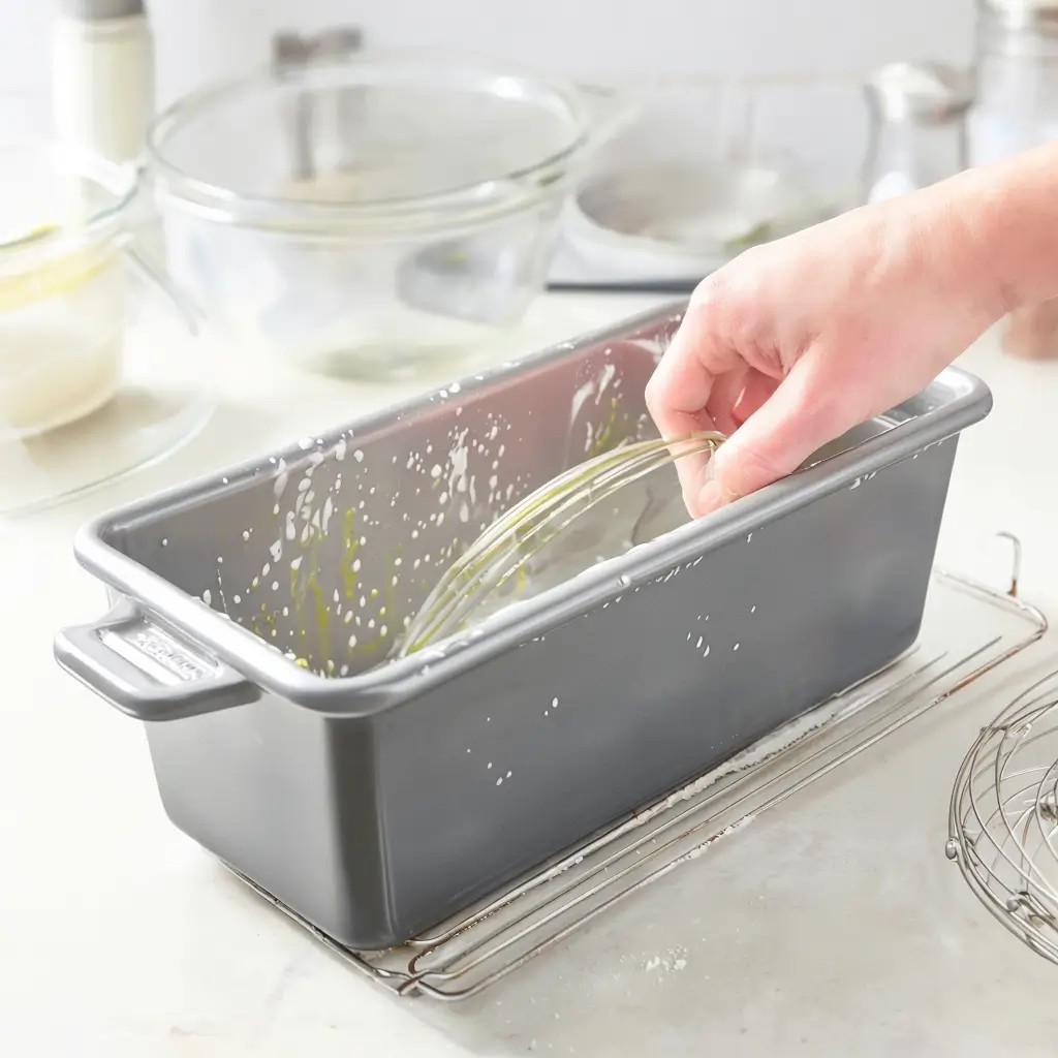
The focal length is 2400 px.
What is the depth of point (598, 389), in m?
0.848
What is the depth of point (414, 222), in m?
0.950
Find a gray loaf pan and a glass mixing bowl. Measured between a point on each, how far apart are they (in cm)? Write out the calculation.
Gray loaf pan: pixel (512, 687), depth ≈ 68.4 cm
Glass mixing bowl: pixel (371, 206), depth ≈ 94.4 cm
Offset in the image plane ≈ 18.2 cm
Depth offset = 94.4 - 68.4 = 26.0 cm
Straight-line distance = √(offset in the image plane² + depth offset²) = √(18.2² + 26.0²) = 31.7 cm
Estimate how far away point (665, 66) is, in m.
1.125
